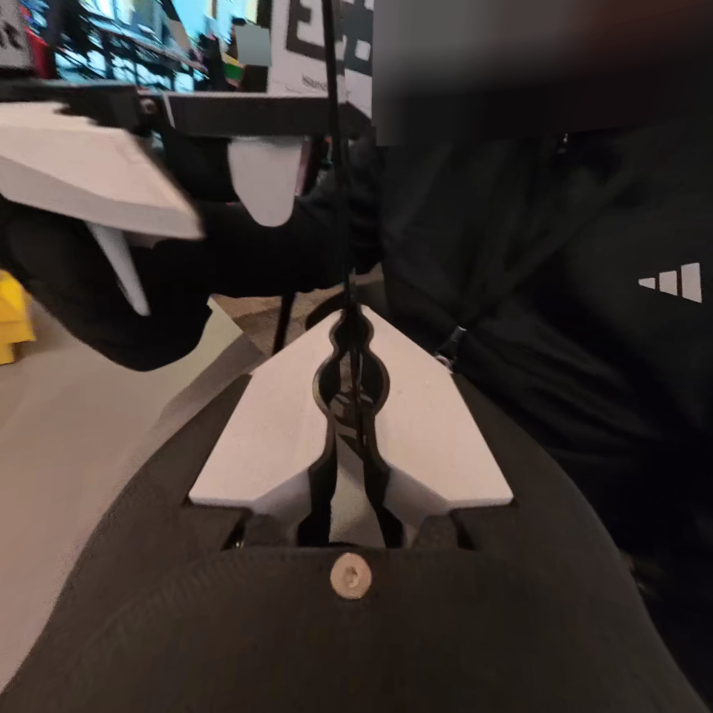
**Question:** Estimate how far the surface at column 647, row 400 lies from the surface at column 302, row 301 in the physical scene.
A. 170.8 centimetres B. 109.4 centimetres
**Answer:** A

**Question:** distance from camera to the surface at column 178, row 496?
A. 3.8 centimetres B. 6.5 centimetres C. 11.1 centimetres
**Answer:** B

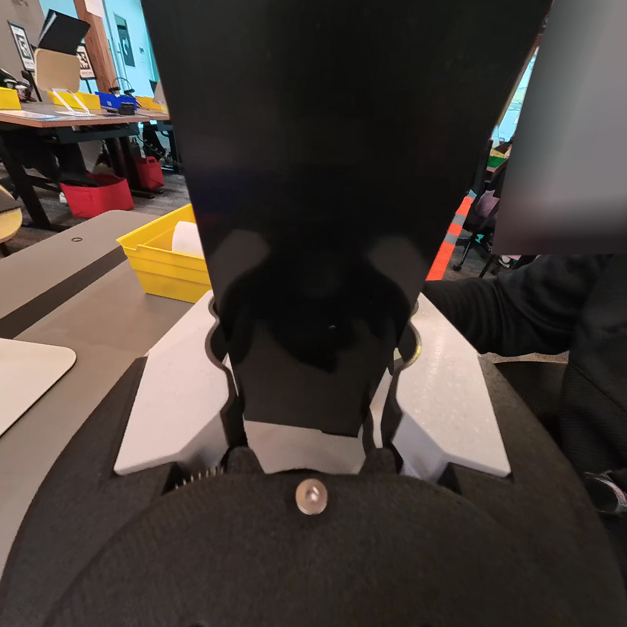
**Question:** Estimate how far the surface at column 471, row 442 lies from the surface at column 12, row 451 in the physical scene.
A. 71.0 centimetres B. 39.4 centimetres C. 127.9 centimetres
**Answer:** B

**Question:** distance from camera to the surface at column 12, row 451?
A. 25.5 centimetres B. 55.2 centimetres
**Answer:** A

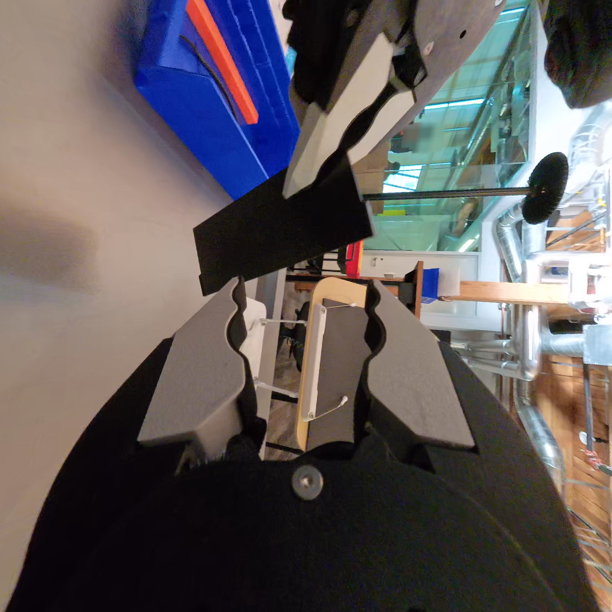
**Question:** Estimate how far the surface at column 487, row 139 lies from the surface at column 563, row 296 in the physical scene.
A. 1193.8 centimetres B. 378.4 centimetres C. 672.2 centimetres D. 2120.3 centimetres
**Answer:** B

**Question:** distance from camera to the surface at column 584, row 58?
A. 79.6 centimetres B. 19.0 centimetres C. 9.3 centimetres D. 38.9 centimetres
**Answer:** C

